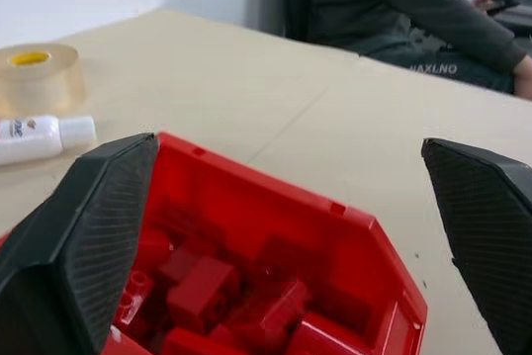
Q1. How wide should I open the fingers to get around the red block at <200, 301>? Reply in plain English.
A1. That'd be about 2.9 centimeters.

Q2. The red block at <200, 301> is how far from the camera? Reply in plain English.
A2. 20.2 centimeters or so.

